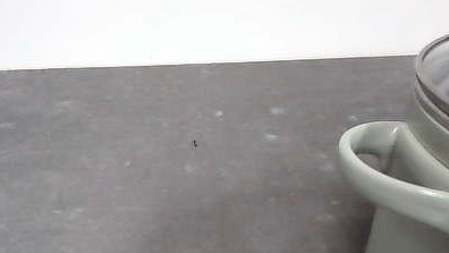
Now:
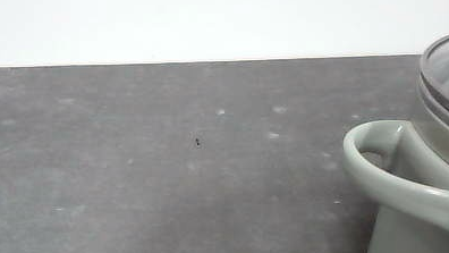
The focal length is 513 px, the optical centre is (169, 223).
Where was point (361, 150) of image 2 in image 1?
[356, 151]
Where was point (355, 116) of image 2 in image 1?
[352, 117]
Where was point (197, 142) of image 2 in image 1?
[195, 144]
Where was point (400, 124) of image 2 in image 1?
[396, 125]
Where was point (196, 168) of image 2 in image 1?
[194, 170]
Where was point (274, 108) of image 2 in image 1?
[272, 109]
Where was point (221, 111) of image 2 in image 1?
[219, 113]
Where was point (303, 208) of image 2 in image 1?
[300, 209]
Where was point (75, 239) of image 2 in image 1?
[73, 242]
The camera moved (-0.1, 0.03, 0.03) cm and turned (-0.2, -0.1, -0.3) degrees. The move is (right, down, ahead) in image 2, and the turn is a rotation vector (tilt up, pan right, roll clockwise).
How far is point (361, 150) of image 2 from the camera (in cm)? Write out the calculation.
In image 1: (356, 151)
Lens distortion: small
Corrected for the turn = (356, 151) rotated by (0.2, 0.1, 0.3) degrees = (357, 150)
Disparity in x = 357 − 361 = -4 px, too small to triangulate
Estimated depth ≈ 22.5 cm
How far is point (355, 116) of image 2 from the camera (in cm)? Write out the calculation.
In image 1: (352, 117)
Lens distortion: small
Corrected for the turn = (352, 117) rotated by (0.2, 0.1, 0.3) degrees = (354, 116)
Disparity in x = 354 − 355 = -1 px, too small to triangulate
Estimated depth ≈ 55.4 cm
